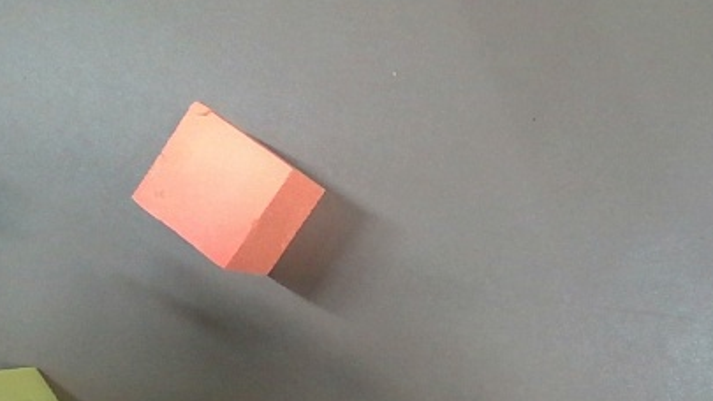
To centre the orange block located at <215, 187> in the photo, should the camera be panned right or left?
left

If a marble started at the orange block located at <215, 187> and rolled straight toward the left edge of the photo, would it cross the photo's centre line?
no

